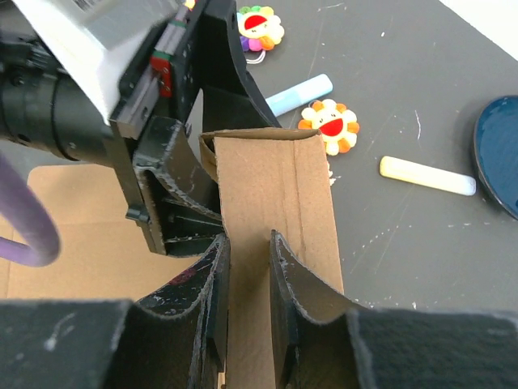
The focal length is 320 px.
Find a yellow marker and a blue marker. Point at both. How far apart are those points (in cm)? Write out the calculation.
Yellow marker: at (392, 168), depth ≈ 35.9 cm
Blue marker: at (312, 89), depth ≈ 36.5 cm
Gap across the image ≈ 12.9 cm
Depth gap = 36.5 − 35.9 = 0.6 cm
Total distance = √(gap across the image² + depth gap²) = √(12.9² + 0.6²) = 12.9 cm
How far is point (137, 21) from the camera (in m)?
0.109
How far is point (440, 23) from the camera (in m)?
0.449
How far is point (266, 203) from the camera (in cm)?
15.3
